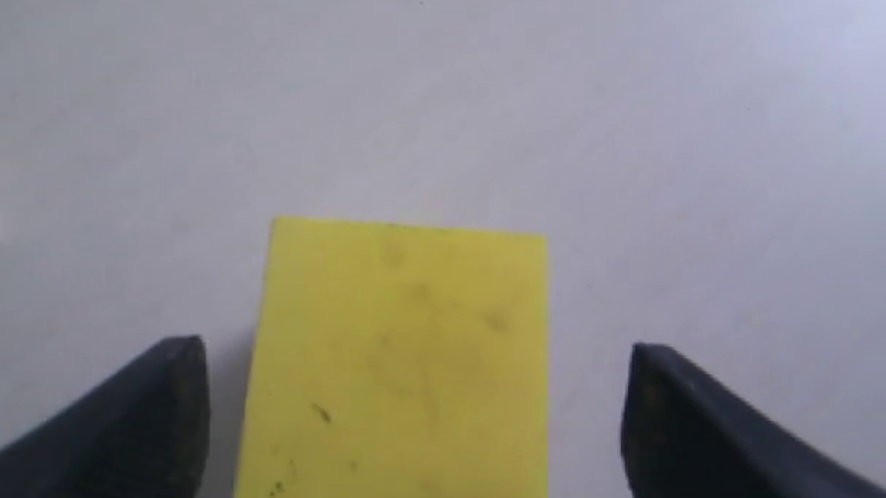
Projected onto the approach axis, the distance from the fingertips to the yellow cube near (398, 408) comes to 16 mm.
